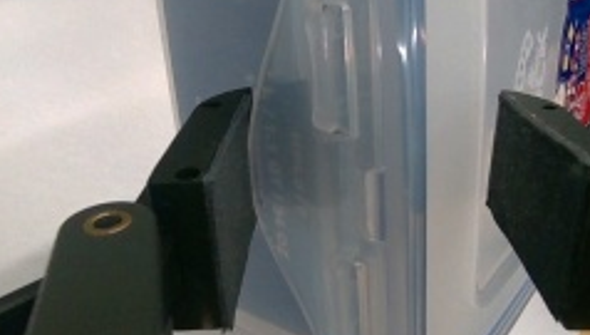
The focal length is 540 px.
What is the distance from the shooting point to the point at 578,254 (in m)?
0.077

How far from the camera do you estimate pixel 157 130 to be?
0.211 metres

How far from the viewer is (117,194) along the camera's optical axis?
7.42 inches

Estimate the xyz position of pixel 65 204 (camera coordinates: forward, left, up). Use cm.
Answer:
(17.8, 7.3, -1.2)

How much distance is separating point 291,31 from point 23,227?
0.114m

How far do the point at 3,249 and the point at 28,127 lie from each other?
0.044 metres

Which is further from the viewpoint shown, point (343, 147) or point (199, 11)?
point (199, 11)

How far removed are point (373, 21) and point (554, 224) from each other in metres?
0.045

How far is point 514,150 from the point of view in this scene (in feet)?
0.323

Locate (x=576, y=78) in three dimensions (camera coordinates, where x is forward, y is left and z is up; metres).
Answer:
(0.192, -0.106, 0.033)

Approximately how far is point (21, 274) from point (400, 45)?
13.0cm

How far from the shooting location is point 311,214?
111 millimetres

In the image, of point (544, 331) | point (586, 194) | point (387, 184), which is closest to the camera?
point (586, 194)

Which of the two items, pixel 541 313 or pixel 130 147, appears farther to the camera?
pixel 541 313

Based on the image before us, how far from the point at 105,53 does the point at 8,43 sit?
33 millimetres

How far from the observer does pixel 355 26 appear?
0.091 metres

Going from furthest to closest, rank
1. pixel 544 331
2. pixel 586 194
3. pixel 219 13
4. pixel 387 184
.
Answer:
pixel 544 331 → pixel 219 13 → pixel 387 184 → pixel 586 194

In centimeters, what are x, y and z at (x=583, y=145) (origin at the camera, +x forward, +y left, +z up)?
(8.1, -4.6, 0.3)

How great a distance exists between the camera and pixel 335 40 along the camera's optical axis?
0.094 m

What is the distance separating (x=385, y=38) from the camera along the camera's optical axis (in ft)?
0.292

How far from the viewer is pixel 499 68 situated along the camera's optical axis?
0.138 metres

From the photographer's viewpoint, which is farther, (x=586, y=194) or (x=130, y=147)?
(x=130, y=147)

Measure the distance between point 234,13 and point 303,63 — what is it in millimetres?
28
